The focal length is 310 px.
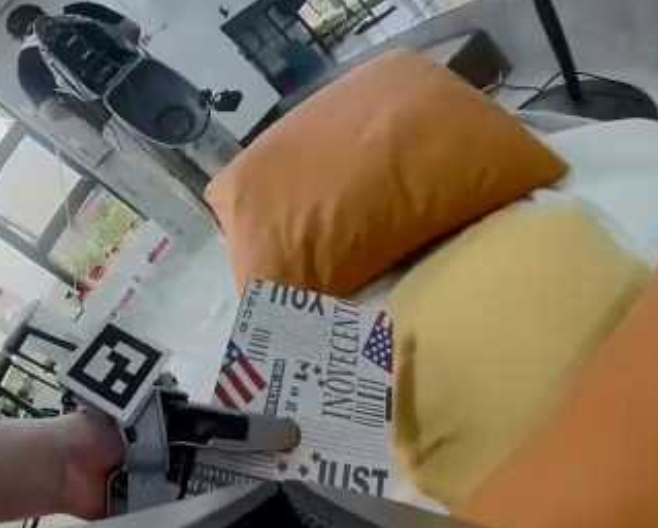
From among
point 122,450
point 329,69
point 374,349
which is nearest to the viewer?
point 122,450

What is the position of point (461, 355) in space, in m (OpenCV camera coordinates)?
(0.133, 0.087, 0.295)

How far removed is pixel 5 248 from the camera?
2.026m

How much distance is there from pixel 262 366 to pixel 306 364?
0.042 meters

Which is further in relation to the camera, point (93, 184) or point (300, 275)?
point (93, 184)

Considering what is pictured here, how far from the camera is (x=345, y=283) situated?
450 millimetres

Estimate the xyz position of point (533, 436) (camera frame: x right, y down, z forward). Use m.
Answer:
(0.163, 0.123, 0.200)

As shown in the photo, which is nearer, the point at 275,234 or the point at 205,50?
the point at 275,234

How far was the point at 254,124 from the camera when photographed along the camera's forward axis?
245.0 cm

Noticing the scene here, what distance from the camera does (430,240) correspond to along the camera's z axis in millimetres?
442

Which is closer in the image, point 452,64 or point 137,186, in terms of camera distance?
point 452,64

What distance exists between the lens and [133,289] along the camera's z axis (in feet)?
7.063

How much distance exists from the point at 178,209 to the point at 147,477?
2.443 m

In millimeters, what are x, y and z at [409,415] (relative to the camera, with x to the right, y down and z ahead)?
(86, 151, 293)

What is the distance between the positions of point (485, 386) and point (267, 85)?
2.779m

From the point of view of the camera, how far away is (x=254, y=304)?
312 millimetres

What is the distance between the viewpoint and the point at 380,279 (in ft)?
1.566

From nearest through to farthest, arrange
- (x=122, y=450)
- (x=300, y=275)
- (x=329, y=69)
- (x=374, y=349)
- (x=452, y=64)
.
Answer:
1. (x=122, y=450)
2. (x=374, y=349)
3. (x=300, y=275)
4. (x=452, y=64)
5. (x=329, y=69)

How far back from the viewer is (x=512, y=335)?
0.902ft

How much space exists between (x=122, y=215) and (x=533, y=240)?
10.457ft

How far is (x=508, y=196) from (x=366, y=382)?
0.320 meters

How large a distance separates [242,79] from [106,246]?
193.6cm

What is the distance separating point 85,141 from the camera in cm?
178.8
